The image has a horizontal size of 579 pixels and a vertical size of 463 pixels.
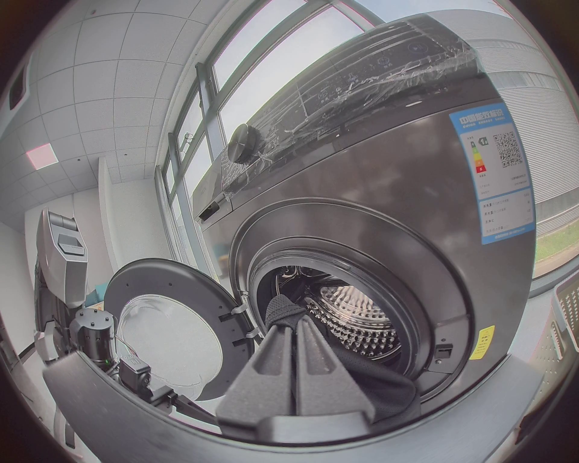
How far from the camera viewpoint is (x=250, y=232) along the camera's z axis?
26.4cm

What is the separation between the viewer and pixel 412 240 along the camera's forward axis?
0.119 m

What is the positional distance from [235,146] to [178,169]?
2.922 metres

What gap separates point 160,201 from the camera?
294.2cm

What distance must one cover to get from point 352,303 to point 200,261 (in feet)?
7.727

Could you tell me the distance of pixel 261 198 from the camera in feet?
0.715

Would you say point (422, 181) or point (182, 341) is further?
point (182, 341)

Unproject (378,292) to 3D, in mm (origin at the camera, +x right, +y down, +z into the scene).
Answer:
(97, 67, 152)

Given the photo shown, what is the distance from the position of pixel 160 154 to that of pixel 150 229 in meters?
1.672

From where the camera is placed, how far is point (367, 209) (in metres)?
0.138

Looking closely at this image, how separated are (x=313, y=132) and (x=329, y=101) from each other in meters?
0.034

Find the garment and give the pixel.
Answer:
[280, 307]

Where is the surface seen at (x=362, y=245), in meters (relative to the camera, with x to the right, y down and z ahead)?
(0.076, 0.015, 0.156)

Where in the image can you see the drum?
[356, 325]

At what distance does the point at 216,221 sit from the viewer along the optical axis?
1.068ft

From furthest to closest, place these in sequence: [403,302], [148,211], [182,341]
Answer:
1. [148,211]
2. [182,341]
3. [403,302]

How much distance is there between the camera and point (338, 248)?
0.577 feet

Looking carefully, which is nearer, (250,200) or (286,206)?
(286,206)

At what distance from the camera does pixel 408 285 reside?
0.437ft
